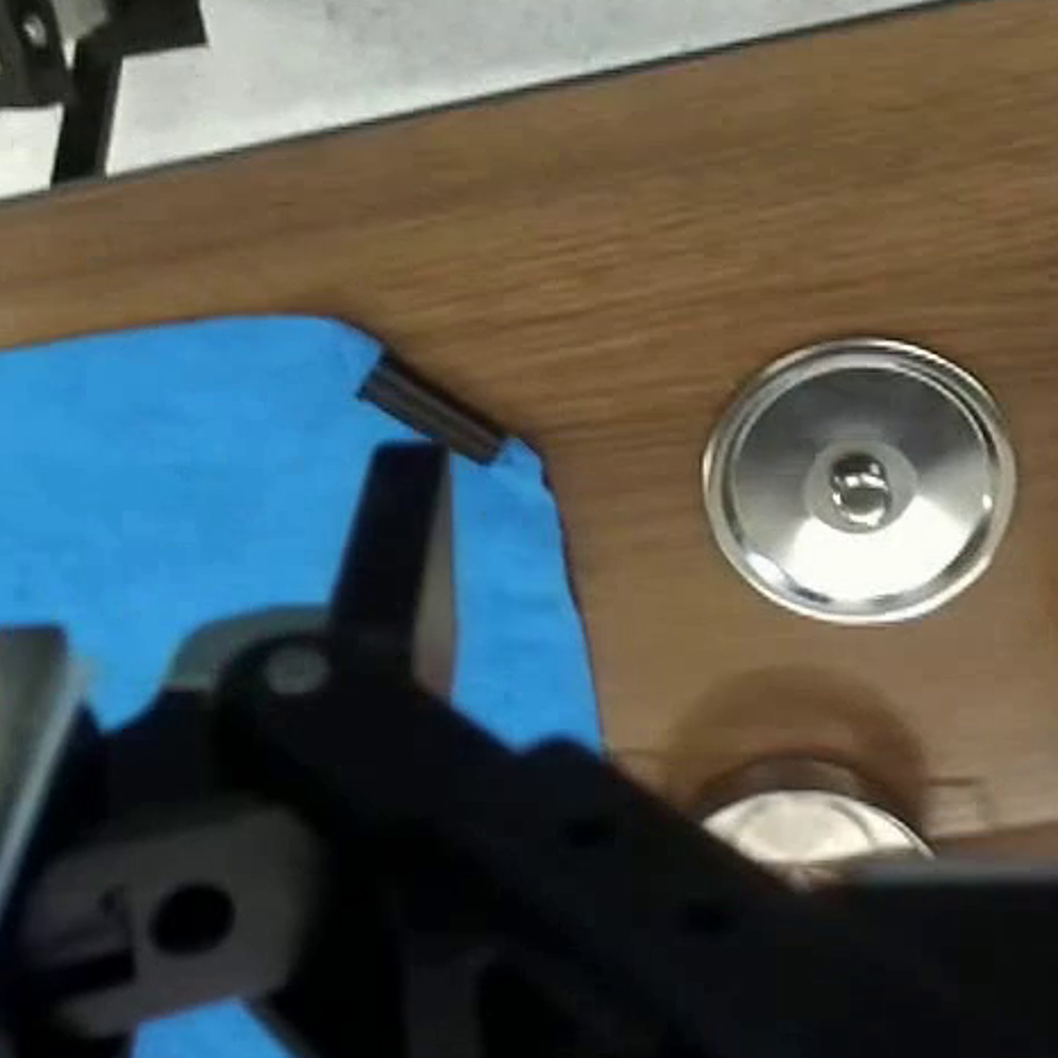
the round silvery metal lid seen at (859, 462) physical width:
9.8 centimeters
